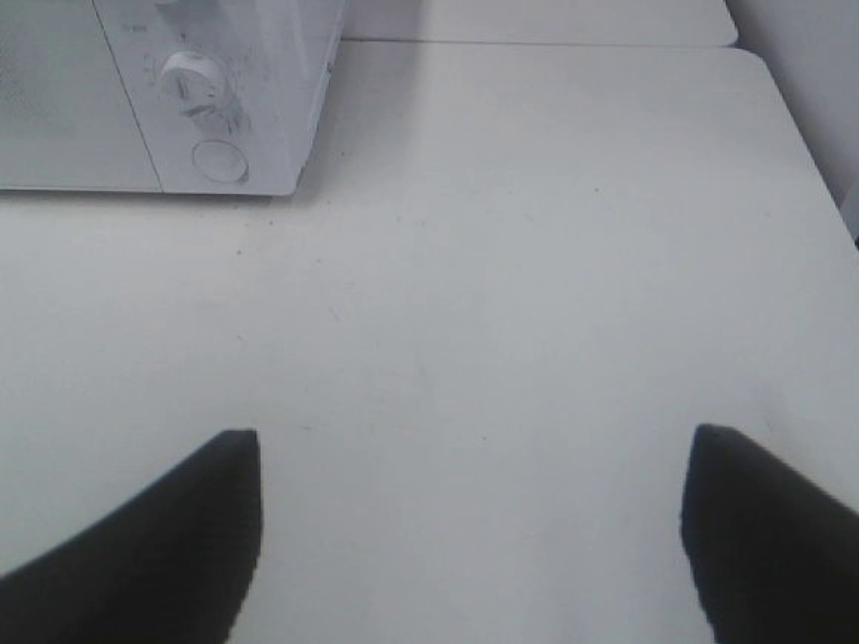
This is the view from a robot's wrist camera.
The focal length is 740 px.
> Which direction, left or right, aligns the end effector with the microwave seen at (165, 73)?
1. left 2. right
1
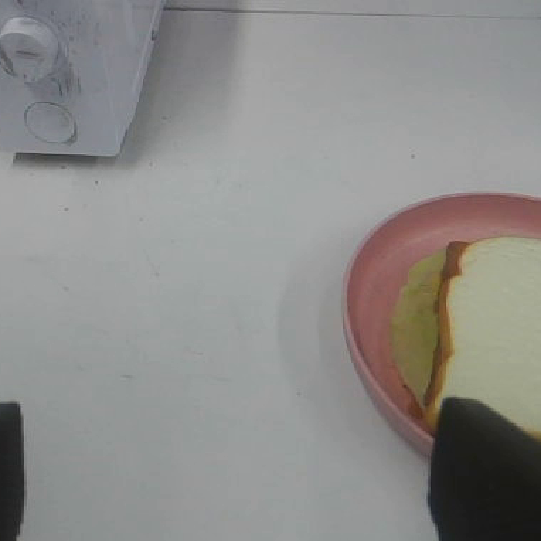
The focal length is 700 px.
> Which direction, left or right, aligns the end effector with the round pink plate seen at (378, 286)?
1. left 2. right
2
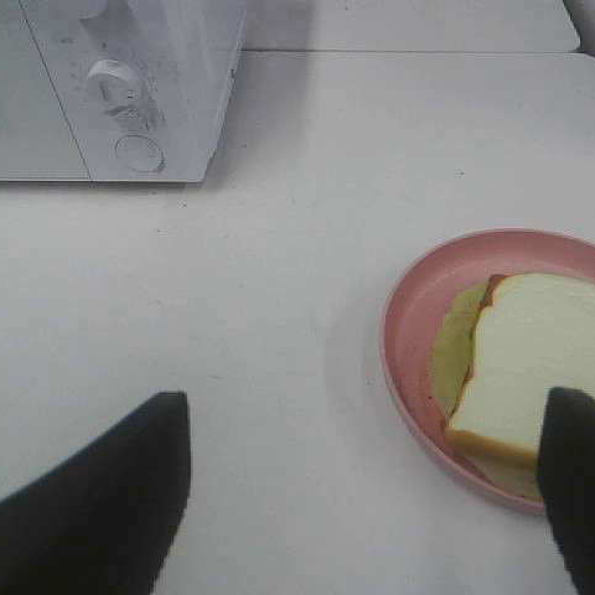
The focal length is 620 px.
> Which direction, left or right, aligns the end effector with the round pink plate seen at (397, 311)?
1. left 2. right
2
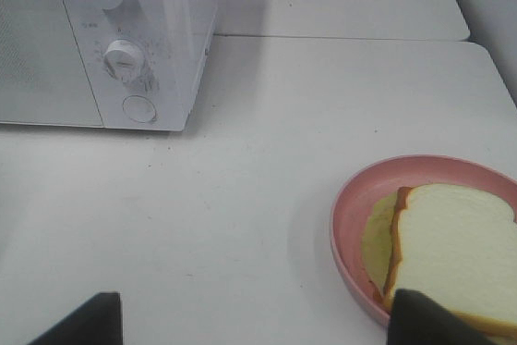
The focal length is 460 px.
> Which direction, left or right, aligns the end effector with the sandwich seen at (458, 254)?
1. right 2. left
1
